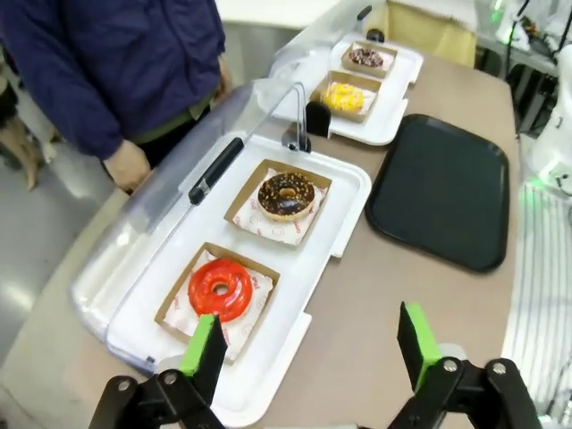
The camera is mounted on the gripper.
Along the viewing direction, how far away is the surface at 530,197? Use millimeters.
706 mm
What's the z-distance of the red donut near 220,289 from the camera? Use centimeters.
45.7 cm
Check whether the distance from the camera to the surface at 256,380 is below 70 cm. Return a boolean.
True
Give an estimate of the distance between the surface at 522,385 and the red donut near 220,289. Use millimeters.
425 mm
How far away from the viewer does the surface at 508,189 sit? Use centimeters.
55.9 cm
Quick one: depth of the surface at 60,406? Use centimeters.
105.8 cm
